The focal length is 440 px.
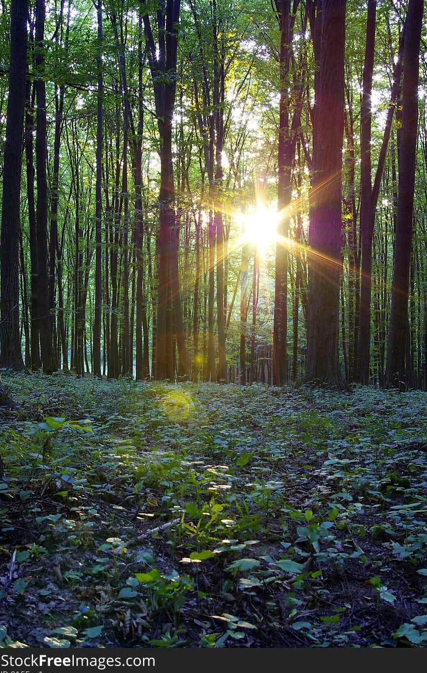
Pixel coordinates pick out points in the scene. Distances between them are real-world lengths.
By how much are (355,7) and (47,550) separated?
720 inches

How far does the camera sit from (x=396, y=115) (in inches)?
663

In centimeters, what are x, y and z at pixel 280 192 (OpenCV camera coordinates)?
(232, -495, 1499)

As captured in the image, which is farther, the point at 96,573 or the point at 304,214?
the point at 304,214

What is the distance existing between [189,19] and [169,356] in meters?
15.7

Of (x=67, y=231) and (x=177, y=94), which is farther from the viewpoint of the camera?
(x=67, y=231)

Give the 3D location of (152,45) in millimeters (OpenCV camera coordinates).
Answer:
(-1894, -9067, 13596)

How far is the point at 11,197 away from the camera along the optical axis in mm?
10374

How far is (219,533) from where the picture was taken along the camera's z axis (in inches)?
113

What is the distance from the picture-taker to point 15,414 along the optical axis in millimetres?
5770

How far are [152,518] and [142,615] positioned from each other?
3.59 ft

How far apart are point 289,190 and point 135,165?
7.76 meters

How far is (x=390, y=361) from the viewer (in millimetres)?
11160

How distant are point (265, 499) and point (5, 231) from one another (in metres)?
9.44

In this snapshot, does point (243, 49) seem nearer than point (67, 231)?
Yes

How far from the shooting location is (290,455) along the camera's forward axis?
5.05 m

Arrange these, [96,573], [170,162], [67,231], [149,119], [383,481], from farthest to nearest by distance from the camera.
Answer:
[67,231]
[149,119]
[170,162]
[383,481]
[96,573]

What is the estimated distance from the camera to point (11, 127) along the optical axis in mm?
9829

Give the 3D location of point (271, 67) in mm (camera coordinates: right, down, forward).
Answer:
(1934, -9012, 14548)

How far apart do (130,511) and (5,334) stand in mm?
9900

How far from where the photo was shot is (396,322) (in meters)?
11.0

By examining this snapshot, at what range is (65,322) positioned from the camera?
3429cm

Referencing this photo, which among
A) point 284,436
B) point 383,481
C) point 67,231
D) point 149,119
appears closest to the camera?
point 383,481
